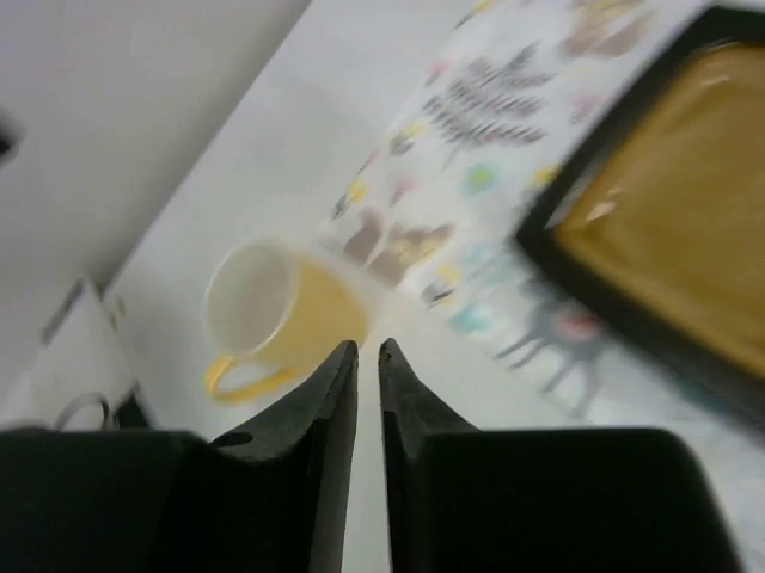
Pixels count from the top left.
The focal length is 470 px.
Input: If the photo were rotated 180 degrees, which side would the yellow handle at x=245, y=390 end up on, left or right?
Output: right
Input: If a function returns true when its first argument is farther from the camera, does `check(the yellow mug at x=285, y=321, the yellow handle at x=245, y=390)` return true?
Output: no
